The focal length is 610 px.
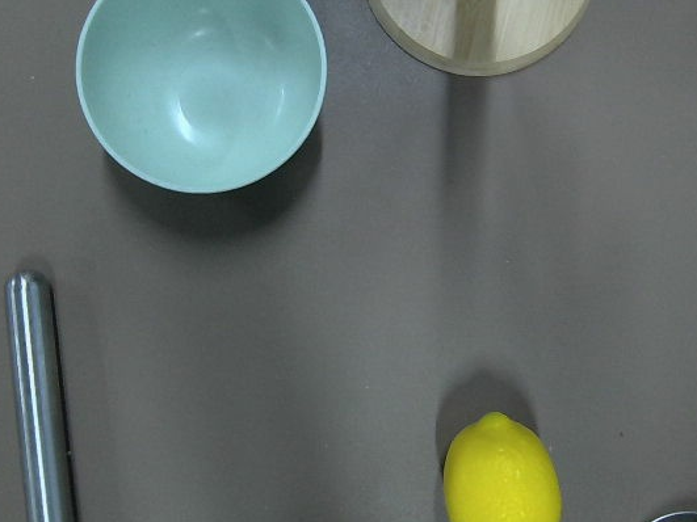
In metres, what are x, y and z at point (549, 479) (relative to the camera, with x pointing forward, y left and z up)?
(0.329, -0.108, -0.118)

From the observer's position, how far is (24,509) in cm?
38.3

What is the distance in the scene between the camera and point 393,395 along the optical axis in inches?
15.04

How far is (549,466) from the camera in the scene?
1.096 feet

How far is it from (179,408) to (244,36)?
0.765 ft

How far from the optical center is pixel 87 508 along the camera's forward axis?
0.384m

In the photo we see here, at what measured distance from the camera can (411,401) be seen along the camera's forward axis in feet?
1.253

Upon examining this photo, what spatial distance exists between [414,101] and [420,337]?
14.9cm

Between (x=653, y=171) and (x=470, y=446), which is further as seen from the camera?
(x=653, y=171)

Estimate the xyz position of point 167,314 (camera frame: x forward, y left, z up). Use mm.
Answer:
(382, 113, -33)

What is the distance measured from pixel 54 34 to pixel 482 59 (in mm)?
269

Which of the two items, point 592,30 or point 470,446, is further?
point 592,30

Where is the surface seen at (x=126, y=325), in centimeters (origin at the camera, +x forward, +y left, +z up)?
(38.3, 13.8, -4.0)

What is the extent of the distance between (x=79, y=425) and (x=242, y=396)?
10.2cm

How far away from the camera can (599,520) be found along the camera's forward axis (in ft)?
1.255

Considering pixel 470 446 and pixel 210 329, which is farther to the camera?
pixel 210 329

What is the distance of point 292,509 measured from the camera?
383mm

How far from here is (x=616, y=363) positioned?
1.252ft

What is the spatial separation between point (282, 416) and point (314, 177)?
5.93 inches

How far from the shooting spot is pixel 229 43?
14.55 inches

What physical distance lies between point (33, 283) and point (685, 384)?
40.7cm
